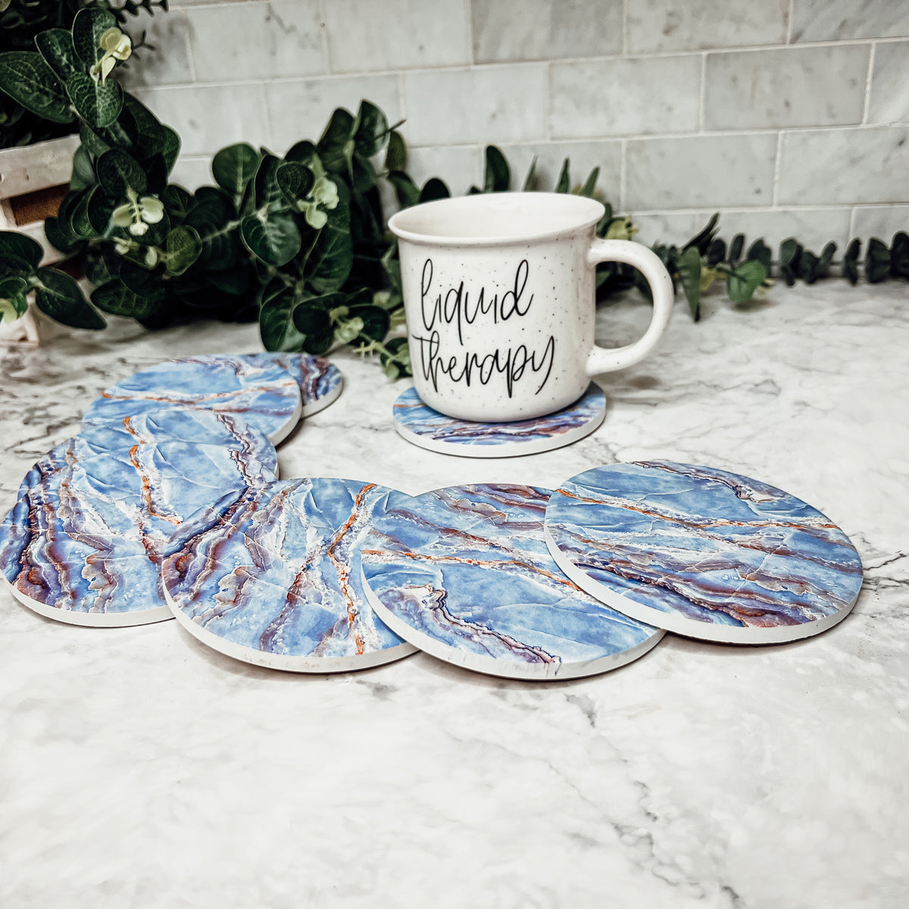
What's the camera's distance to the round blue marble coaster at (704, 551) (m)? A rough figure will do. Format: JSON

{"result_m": 0.44}

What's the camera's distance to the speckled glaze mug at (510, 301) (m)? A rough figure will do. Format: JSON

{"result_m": 0.51}

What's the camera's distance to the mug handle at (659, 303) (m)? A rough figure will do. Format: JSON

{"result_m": 0.53}

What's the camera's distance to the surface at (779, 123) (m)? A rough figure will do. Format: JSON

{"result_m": 0.68}

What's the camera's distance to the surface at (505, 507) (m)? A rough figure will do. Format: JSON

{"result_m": 0.47}

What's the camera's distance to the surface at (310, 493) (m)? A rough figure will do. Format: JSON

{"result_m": 0.48}

